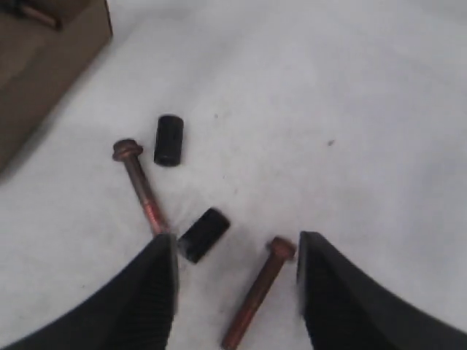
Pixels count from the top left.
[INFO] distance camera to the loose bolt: 7.7 in
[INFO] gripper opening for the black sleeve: 0.7 in
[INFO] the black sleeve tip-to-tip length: 1.3 in
